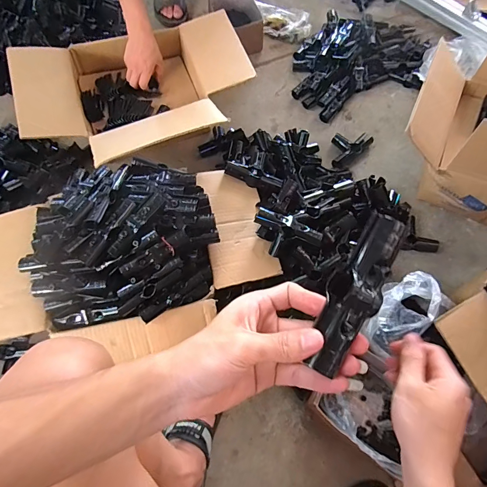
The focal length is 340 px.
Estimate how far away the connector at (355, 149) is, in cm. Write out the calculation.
Edge pixels: (331, 141), (373, 141)
Real size ≈ 11.7 cm
Size in pixels = 373 - 331 = 42 px
Distance from the camera = focal length * real size / size in pixels = 340 * 11.7 / 42 = 94.7 cm
